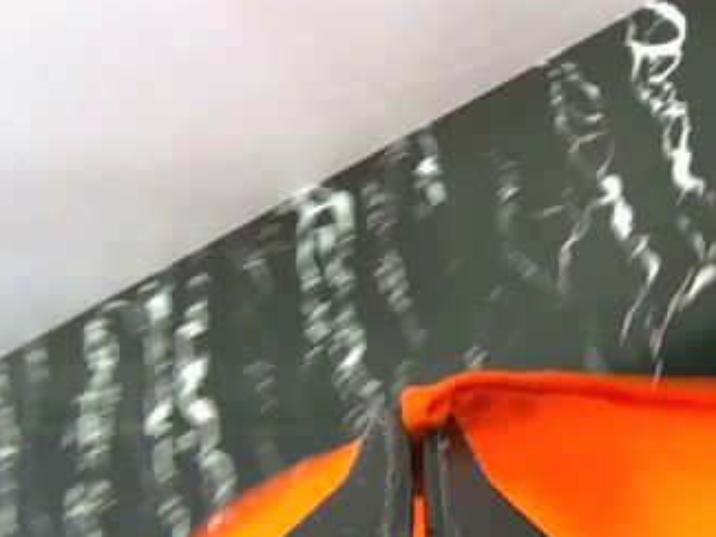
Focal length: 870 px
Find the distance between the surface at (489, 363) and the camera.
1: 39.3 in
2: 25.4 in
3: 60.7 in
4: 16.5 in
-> 4
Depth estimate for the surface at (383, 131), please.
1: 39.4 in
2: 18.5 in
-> 2
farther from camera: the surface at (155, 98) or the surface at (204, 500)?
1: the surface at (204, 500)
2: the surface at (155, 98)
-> 1
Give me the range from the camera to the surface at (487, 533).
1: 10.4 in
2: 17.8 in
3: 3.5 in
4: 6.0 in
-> 3
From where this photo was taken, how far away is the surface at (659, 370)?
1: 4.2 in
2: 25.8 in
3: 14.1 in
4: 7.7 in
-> 3
